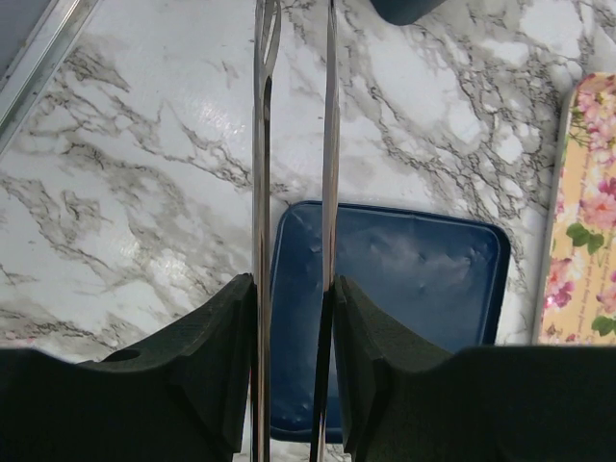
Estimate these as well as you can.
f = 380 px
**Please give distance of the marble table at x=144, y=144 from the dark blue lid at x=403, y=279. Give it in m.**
0.212 m

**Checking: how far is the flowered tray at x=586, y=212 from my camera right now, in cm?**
31.2 cm

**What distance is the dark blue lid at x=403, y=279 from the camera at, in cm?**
29.6 cm

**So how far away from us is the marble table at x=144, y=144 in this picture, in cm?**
25.3 cm

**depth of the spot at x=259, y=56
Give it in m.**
0.257 m

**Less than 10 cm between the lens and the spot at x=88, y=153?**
Nope

